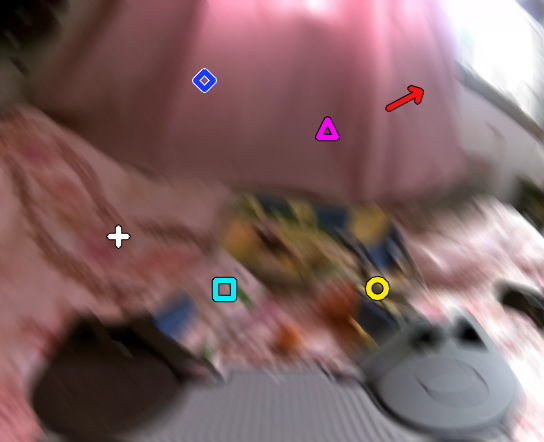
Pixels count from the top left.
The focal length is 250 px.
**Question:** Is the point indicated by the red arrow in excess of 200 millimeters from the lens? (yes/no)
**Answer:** yes

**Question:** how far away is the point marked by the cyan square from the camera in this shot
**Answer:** ~321 millimeters

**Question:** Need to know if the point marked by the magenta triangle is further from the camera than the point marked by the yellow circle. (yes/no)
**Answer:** yes

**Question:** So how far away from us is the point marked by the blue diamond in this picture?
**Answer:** ~592 millimeters

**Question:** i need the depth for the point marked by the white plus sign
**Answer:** ~394 millimeters

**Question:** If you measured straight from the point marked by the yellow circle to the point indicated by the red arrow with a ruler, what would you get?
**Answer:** ~548 millimeters

